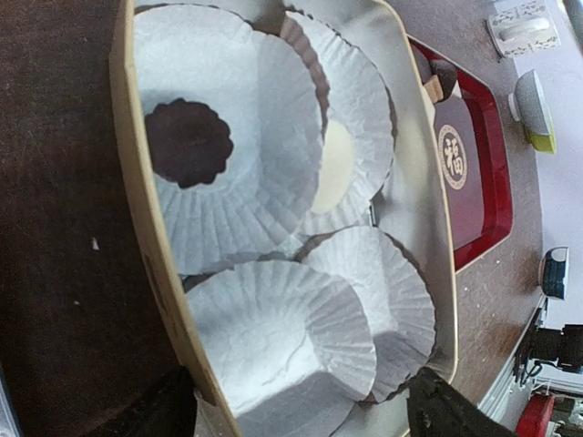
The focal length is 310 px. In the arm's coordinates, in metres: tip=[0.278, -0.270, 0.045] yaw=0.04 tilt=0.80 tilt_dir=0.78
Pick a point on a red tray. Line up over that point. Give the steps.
Red tray: pixel (480, 205)
Going straight down, the gripper lands at: (265, 366)
Offset right in the picture ≈ 0.247 m
Offset up in the picture ≈ 0.091 m
Picture right, in the arm's axes = (cos(yaw), sin(yaw)) = (cos(0.04), sin(0.04)) = (0.999, 0.040)
Picture up, in the arm's axes = (-sin(yaw), cos(yaw)) = (-0.040, 0.999)
Move = offset right * picture right + offset up * picture up = 0.247 * (0.999, 0.040) + 0.091 * (-0.040, 0.999) = (0.243, 0.101) m
Goal = tip + move = (0.278, -0.270) + (0.243, 0.101) = (0.521, -0.169) m
Distance to move = sqrt(0.243^2 + 0.101^2) = 0.263 m
Lined up before the move (within 0.02 m)? 0.263 >= 0.02, so no
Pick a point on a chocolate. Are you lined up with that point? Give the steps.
Chocolate: pixel (191, 146)
Going straight down, the gripper lands at: (265, 366)
Offset right in the picture ≈ -0.031 m
Offset up in the picture ≈ 0.082 m
Picture right, in the arm's axes = (cos(yaw), sin(yaw)) = (cos(0.04), sin(0.04)) = (0.999, 0.040)
Picture up, in the arm's axes = (-sin(yaw), cos(yaw)) = (-0.040, 0.999)
Move = offset right * picture right + offset up * picture up = -0.031 * (0.999, 0.040) + 0.082 * (-0.040, 0.999) = (-0.034, 0.081) m
Goal = tip + move = (0.278, -0.270) + (-0.034, 0.081) = (0.244, -0.189) m
Distance to move = sqrt((-0.034)^2 + 0.081^2) = 0.088 m
Lined up (within 0.02 m)? 0.088 >= 0.02, so no
